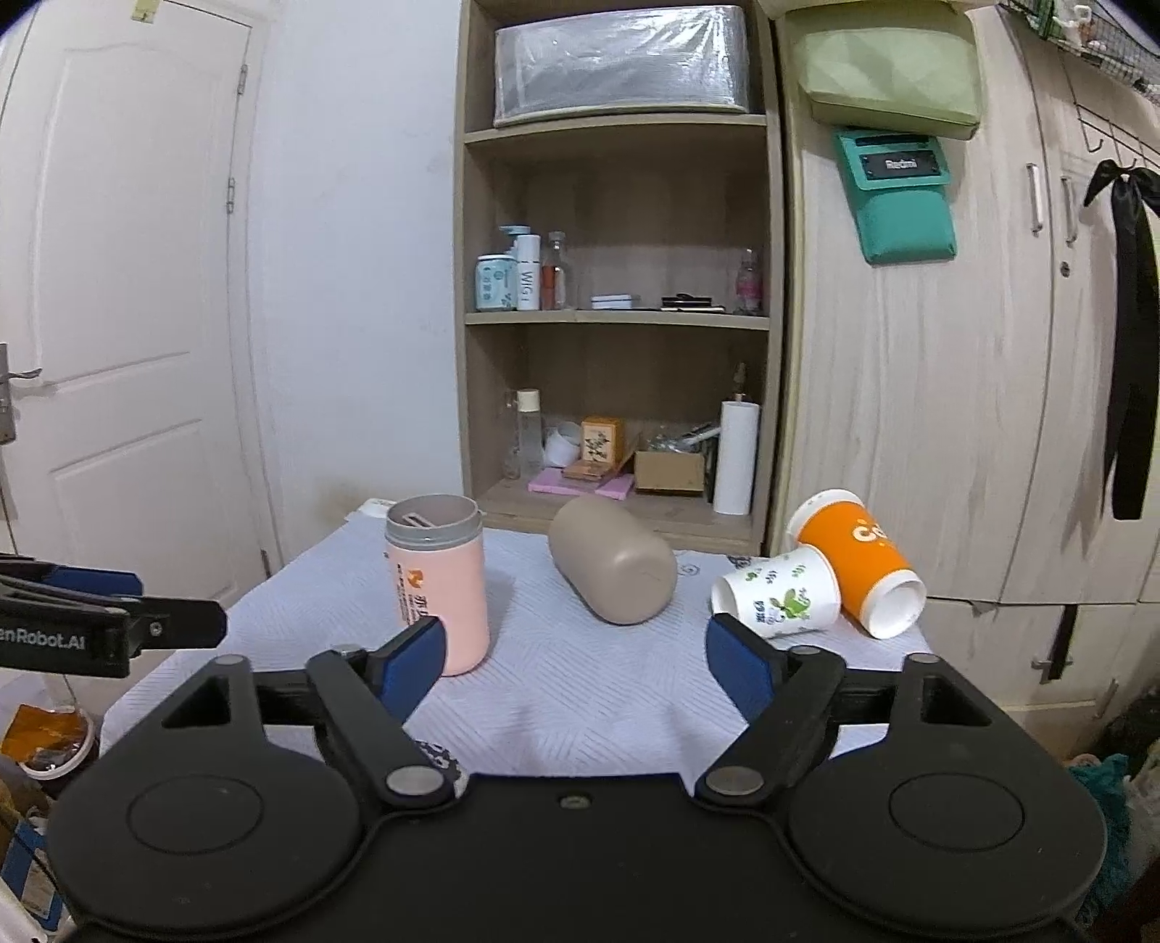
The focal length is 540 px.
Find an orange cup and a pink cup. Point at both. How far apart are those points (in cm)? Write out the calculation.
Orange cup: pixel (884, 594), depth ≈ 35.7 cm
Pink cup: pixel (433, 532), depth ≈ 30.5 cm
Offset in the image plane ≈ 32.1 cm
Depth offset = 35.7 - 30.5 = 5.2 cm
Distance = √(offset in the image plane² + depth offset²) = √(32.1² + 5.2²) = 32.5 cm
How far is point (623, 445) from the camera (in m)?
1.027
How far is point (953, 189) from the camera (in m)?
0.477
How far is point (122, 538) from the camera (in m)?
0.954
